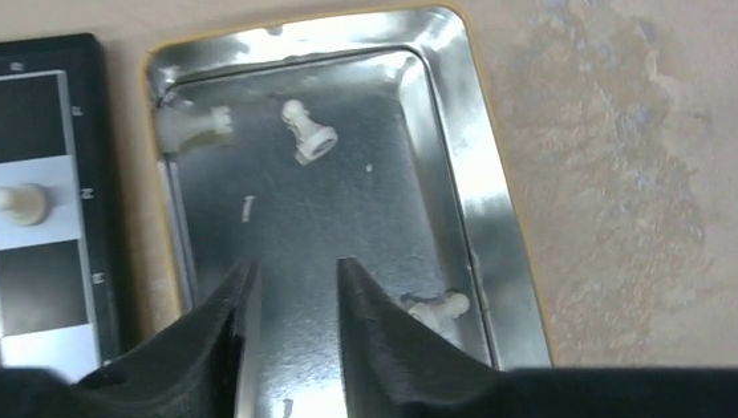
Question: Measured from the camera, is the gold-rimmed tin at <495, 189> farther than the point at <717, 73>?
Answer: No.

